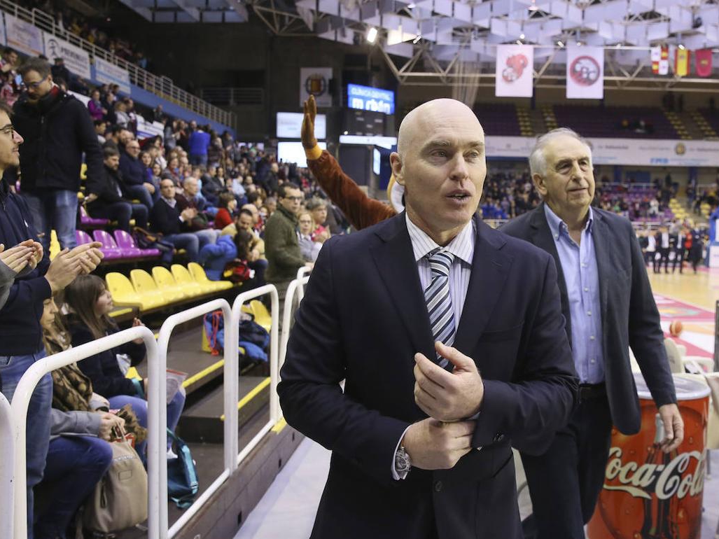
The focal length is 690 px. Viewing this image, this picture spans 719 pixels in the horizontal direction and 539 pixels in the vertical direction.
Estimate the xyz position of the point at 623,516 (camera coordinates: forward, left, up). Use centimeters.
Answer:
(267, -103, -96)

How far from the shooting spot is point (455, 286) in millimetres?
1348

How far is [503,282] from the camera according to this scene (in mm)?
1318

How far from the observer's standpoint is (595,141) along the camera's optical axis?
3303 cm

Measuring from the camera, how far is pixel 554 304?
1.40 m

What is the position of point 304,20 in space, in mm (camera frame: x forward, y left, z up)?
(22930, 1840, 8284)

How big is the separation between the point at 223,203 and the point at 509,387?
8418 millimetres

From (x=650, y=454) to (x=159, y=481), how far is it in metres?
1.80

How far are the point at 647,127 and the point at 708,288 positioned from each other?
20.3 m

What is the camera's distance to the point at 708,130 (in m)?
34.2

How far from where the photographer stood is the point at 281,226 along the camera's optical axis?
5.15m

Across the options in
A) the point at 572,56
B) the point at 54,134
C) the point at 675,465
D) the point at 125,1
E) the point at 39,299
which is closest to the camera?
the point at 39,299

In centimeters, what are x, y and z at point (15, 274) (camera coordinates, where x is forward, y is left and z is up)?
(175, 87, -1)

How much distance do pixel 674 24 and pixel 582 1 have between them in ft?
11.6

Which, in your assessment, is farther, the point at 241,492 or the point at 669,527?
the point at 241,492

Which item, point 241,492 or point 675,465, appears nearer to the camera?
point 675,465

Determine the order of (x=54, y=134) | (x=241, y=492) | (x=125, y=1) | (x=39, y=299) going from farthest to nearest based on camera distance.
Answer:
(x=125, y=1) → (x=54, y=134) → (x=241, y=492) → (x=39, y=299)

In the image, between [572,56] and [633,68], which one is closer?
[572,56]

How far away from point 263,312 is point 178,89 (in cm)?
1853

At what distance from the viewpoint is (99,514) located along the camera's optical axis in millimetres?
2476

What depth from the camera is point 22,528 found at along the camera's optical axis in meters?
1.54

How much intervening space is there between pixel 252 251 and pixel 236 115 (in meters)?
21.1

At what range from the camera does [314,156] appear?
335cm
